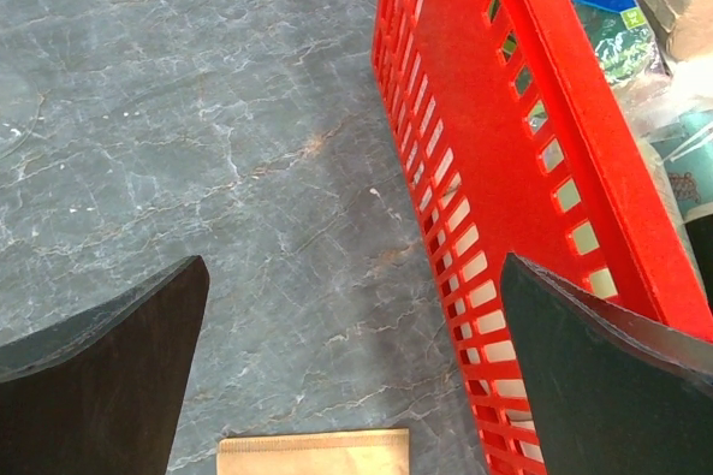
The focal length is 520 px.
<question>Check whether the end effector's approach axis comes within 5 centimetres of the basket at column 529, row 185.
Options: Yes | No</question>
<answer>No</answer>
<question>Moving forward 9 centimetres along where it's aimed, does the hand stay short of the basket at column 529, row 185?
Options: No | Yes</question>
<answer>No</answer>
